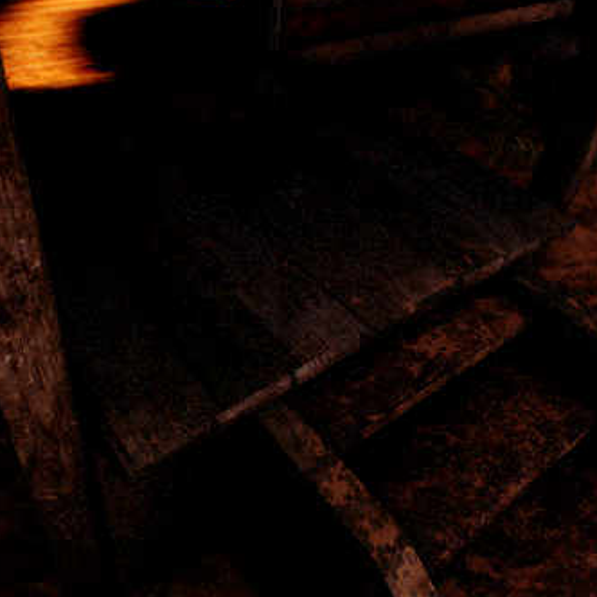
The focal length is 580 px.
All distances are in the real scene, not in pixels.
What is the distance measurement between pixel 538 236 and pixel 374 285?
2.57 feet

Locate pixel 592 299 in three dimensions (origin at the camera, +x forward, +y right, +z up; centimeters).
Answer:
(307, 152, 1)

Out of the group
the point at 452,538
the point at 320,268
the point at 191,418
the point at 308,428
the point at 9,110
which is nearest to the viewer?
the point at 9,110

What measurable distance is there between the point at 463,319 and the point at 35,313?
1482 mm

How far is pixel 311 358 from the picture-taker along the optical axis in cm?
164

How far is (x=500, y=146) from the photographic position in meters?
3.90

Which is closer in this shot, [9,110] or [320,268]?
[9,110]

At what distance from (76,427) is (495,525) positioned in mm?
1362

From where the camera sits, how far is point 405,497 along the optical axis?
175 cm

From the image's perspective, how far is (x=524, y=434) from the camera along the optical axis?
1969 mm

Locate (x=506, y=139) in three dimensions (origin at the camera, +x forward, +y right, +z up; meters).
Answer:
(4.32, 1.55, 1.21)

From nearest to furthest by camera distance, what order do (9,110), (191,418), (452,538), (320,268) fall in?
(9,110) → (191,418) → (452,538) → (320,268)

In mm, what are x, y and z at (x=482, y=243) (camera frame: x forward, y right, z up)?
(2158, 677, 211)

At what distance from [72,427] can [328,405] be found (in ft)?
2.41

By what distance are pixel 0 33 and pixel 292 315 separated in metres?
2.61

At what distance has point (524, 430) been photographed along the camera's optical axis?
1980 millimetres

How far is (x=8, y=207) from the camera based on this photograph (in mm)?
878

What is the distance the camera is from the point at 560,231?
7.62 ft

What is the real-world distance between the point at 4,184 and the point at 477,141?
397cm

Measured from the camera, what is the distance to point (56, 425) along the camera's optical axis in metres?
1.26

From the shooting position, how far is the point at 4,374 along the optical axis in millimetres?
1079

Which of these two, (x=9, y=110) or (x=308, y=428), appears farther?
(x=308, y=428)
